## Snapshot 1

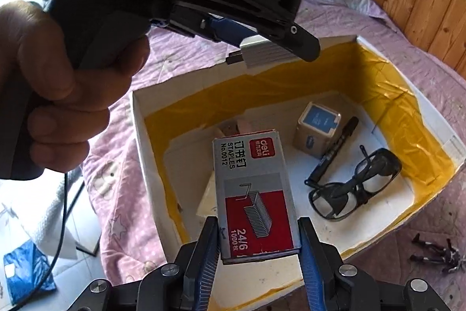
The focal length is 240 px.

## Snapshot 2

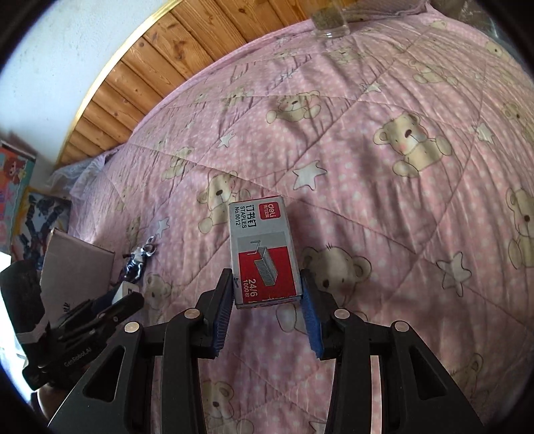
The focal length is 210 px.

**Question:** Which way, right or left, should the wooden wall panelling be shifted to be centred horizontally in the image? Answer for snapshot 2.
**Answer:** right

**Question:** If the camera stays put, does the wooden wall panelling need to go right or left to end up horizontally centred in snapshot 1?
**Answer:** left

